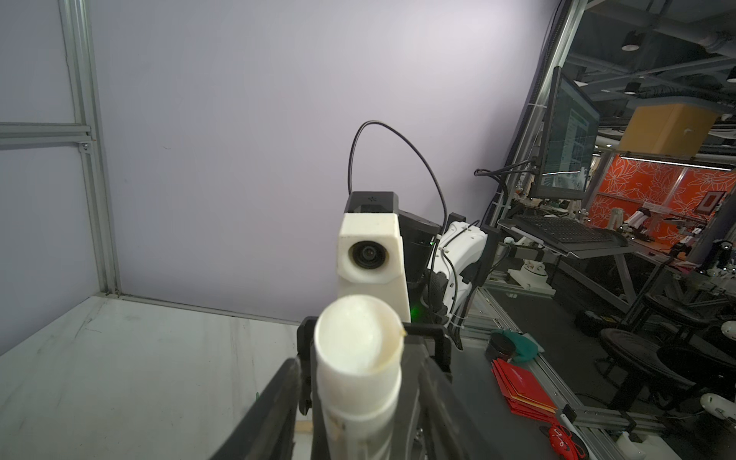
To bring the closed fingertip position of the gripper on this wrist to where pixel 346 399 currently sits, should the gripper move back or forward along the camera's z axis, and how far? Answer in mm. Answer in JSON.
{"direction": "back", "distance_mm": 32}

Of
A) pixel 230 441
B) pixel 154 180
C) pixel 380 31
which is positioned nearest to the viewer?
pixel 230 441

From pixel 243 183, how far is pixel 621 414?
3.633ft

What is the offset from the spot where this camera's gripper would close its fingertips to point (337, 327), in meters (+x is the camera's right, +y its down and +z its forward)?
(-0.007, -0.026, -0.027)

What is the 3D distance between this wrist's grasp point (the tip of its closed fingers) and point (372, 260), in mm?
58

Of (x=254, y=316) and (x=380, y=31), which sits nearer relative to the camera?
(x=380, y=31)

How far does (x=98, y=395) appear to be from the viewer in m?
0.47

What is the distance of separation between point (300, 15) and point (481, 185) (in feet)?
1.88

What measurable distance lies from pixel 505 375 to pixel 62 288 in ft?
3.67

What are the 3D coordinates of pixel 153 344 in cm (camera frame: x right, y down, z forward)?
(-46.9, 24.9, 58.1)

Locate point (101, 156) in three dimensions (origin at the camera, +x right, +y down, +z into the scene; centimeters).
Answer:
(-63.5, -16.0, 62.8)

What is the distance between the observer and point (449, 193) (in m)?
0.69

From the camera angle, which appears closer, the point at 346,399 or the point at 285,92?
the point at 346,399

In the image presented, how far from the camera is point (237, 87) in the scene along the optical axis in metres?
0.59

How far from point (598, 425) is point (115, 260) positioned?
51.88 inches

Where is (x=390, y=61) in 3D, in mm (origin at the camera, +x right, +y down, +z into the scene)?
(66, -355, 591)

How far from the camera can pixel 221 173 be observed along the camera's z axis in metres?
0.65

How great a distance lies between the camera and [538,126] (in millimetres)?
630

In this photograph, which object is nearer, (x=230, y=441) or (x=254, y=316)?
(x=230, y=441)

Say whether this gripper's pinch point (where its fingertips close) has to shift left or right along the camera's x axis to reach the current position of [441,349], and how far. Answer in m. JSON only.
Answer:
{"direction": "right", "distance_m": 0.052}

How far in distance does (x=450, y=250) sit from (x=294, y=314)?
56.0 centimetres

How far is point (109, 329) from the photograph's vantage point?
58.9cm

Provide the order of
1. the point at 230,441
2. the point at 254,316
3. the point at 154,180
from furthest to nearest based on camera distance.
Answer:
the point at 254,316 → the point at 154,180 → the point at 230,441

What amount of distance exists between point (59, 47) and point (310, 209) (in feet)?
1.95

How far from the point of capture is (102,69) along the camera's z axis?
1.880 ft

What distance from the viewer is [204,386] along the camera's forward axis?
522mm

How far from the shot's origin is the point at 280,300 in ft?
2.55
